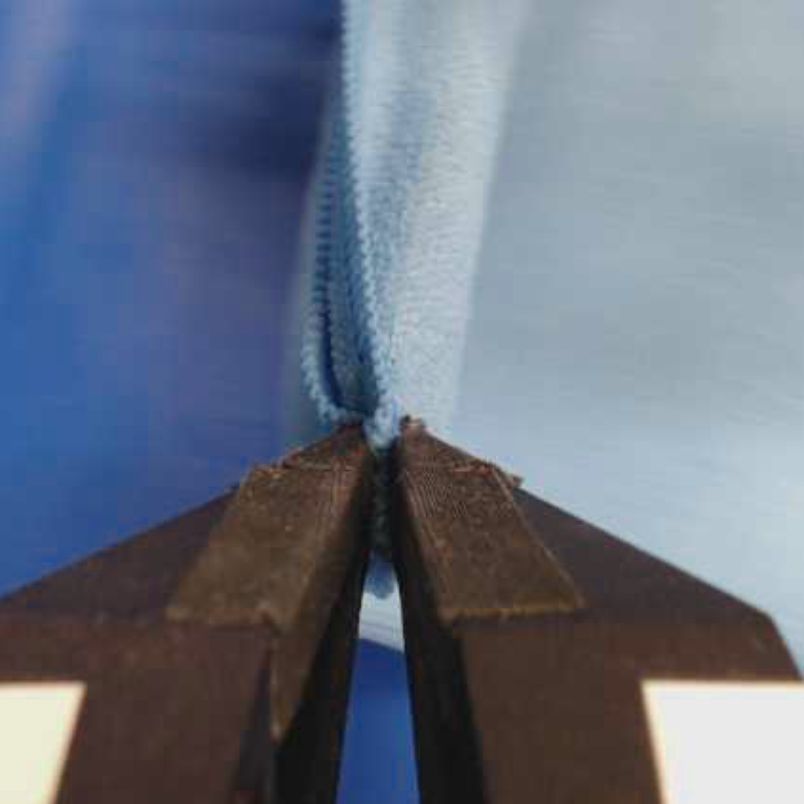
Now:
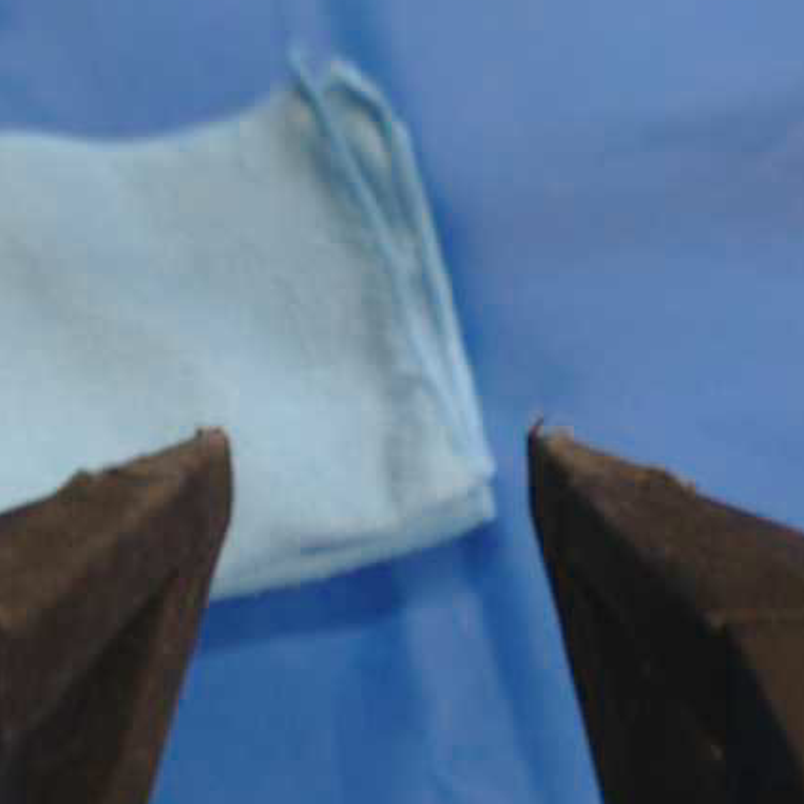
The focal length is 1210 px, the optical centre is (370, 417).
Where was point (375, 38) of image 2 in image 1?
out of view
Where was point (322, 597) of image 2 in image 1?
out of view
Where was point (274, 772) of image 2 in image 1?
out of view
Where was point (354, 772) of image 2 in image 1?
out of view
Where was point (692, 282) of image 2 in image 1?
out of view
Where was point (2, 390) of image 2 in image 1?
out of view
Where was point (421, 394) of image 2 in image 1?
out of view
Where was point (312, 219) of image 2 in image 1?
out of view
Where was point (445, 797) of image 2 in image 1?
out of view
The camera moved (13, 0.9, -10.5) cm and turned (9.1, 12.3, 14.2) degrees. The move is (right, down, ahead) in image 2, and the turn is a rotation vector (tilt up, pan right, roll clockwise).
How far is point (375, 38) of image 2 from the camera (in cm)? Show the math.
Same point in image 1: out of view, so can't triangulate
Depth ≈ 39.1 cm
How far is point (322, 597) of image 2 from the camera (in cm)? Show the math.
Same point in image 1: out of view, so can't triangulate
Depth ≈ 31.8 cm
